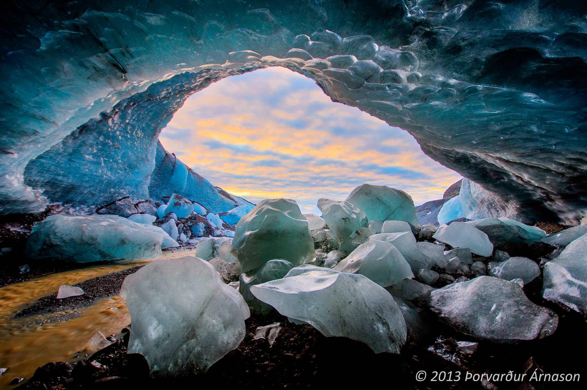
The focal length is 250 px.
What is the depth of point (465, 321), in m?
1.466
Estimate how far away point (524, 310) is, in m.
1.413
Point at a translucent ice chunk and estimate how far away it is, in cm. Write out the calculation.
Pixel: (337, 305)
Opposite edges: (252, 286), (405, 329)
Size in pixels = √((405 - 252)² + (329 - 286)²) = 159 px
Physical size ≈ 90.0 cm
Distance = focal length × physical size / size in pixels = 250 × 90.0 / 159 = 141.5 cm
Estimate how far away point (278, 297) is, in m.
1.399
